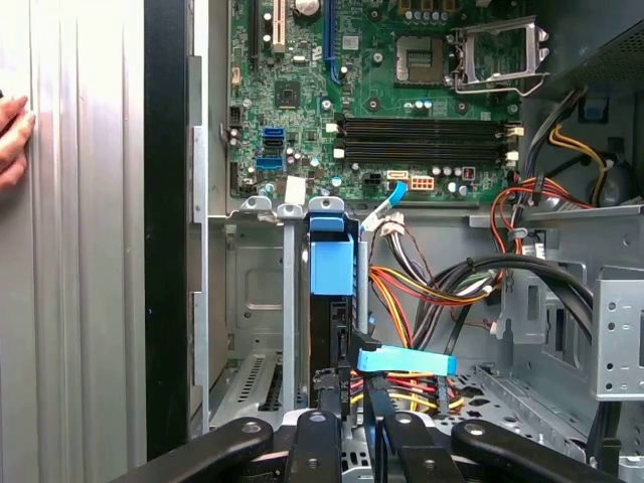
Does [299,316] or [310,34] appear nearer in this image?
[299,316]

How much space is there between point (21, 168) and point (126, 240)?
110 mm

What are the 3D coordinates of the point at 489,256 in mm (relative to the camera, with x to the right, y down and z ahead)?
(123, 7, 290)

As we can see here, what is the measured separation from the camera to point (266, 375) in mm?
291

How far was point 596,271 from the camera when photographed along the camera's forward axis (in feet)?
0.800

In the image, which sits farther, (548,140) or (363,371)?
(548,140)

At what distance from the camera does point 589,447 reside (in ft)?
0.711

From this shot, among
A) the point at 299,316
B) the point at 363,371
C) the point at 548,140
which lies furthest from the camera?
the point at 548,140

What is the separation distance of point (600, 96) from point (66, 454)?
0.568 metres

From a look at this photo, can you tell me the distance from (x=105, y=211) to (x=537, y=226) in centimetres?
36.2

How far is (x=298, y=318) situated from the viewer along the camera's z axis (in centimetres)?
20.5

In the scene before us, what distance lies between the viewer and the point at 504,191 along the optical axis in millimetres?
317

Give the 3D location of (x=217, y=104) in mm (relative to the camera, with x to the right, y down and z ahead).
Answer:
(-80, -110, 306)

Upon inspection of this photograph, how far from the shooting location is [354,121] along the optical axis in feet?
1.081

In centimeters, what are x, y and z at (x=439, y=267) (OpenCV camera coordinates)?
(10.4, 1.8, 35.3)

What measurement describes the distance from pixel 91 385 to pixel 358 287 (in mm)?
288

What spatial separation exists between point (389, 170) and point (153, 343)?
231 millimetres

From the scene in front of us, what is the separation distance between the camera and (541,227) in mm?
304

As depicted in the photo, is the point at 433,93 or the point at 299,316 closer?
the point at 299,316

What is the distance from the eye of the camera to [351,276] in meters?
0.197

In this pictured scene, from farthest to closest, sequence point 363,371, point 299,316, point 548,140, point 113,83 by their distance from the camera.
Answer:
point 113,83, point 548,140, point 299,316, point 363,371

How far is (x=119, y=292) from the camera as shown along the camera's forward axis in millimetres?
351

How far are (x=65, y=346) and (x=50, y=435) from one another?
3.20 inches
